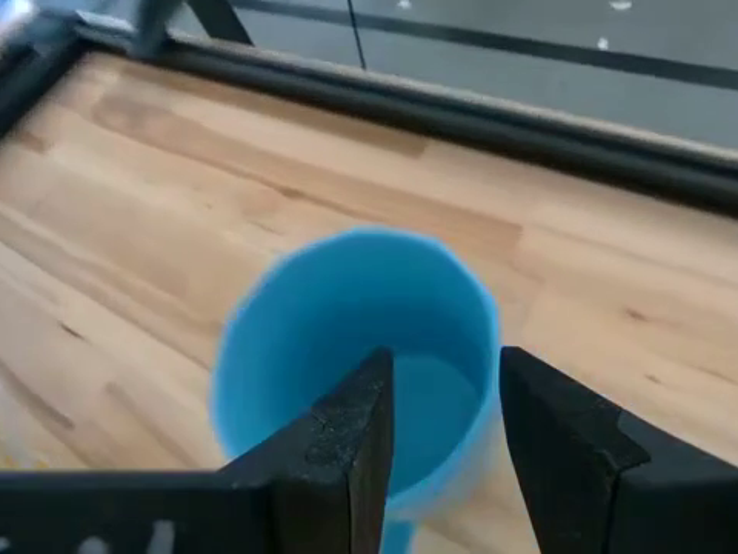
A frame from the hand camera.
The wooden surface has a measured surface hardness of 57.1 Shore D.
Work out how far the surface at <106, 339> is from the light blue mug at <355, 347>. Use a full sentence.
A string stretched from the surface at <106, 339> to the light blue mug at <355, 347> would measure 175 mm.
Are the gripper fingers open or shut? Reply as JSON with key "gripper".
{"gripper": "open"}
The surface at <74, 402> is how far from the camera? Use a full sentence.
The distance between the lens and the surface at <74, 402> is 290 mm.
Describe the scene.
A blue, round, open-topped container sits on a light wooden surface, seen from above. Two black gripper fingers reach in from the bottom of the view, one on each side of the container's near rim. Beyond the dark edge of the wood is a grey area with a dark stripe.
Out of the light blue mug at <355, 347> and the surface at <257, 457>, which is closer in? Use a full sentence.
Of the two, the light blue mug at <355, 347> and the surface at <257, 457>, the one nearest the camera is the surface at <257, 457>.
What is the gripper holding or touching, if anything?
Possibly the blue cup's rim; contact is unclear
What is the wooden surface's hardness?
The wooden surface's hardness is 57.1 Shore D.
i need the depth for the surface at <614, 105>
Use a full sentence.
From the lens, the surface at <614, 105> is about 1043 mm away.
